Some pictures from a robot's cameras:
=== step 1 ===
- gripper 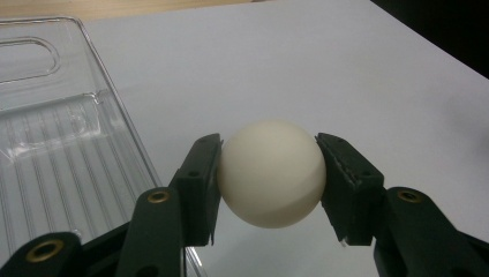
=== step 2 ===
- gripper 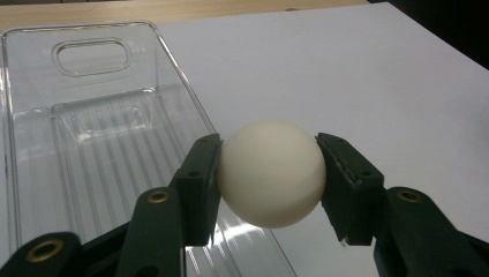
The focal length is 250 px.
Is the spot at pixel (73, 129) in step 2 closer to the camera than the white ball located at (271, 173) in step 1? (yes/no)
no
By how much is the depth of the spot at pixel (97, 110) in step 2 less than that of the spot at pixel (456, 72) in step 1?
0.202m
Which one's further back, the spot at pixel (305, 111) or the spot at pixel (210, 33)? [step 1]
the spot at pixel (210, 33)
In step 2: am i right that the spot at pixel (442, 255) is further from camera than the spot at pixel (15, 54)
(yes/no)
no
